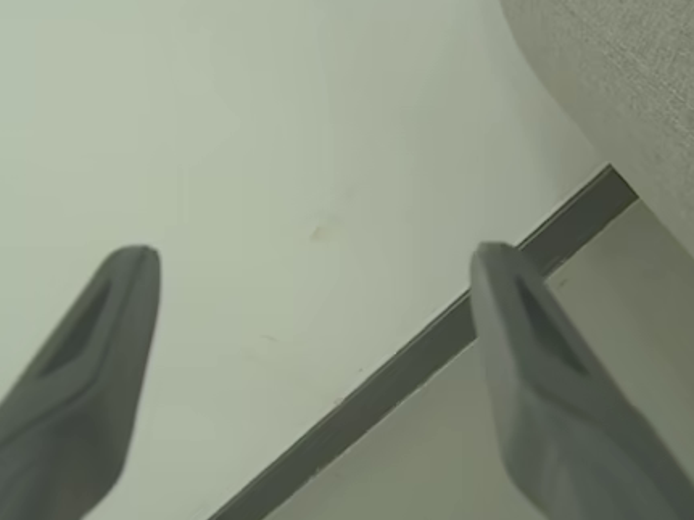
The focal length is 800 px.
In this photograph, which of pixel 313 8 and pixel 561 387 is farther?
pixel 313 8

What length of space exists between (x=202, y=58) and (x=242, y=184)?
0.369ft

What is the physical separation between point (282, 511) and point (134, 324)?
2.756ft

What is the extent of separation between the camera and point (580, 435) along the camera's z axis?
0.269ft

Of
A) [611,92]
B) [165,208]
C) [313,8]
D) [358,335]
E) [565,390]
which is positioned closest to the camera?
[565,390]

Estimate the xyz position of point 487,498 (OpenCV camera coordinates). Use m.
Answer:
(0.120, 0.203, 0.681)

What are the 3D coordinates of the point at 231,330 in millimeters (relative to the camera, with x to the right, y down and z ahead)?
(-108, 66, 746)

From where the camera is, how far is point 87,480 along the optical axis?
0.086 m

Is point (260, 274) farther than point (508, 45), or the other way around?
point (260, 274)

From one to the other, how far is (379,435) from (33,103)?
0.468 meters

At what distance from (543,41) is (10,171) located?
0.423 m

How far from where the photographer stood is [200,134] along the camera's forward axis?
62.1 centimetres

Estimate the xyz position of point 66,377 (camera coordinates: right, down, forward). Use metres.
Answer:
(-0.031, 0.013, 0.087)

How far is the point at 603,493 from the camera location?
76mm

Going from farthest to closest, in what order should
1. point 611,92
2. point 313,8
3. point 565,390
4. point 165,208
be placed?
point 165,208
point 313,8
point 611,92
point 565,390

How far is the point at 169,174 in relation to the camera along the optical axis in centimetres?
63.9

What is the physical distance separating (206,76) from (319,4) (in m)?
0.100

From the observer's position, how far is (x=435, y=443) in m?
0.763

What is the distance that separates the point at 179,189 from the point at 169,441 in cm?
30.6

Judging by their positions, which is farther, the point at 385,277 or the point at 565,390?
the point at 385,277

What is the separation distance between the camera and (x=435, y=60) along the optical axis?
2.003 ft

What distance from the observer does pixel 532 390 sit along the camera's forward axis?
8.9 cm

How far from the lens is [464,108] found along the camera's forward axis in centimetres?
63.9
